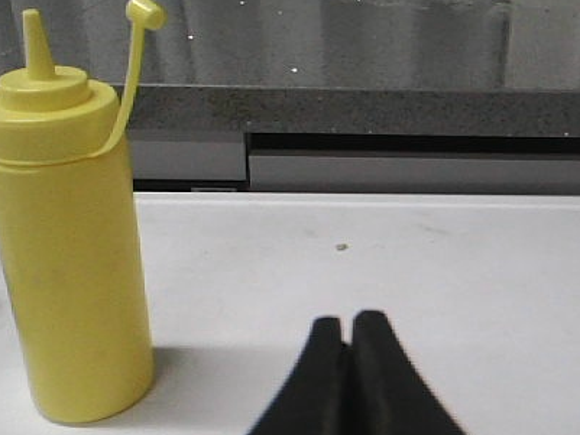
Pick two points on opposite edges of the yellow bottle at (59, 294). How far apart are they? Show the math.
Actual size ≈ 17.6 cm
Edge pixels: (56, 421), (67, 67)
Size in the image = √((67 - 56)² + (421 - 67)²) = 354 px
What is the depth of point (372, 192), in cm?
62.5
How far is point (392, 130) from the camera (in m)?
0.58
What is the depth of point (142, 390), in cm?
37.9
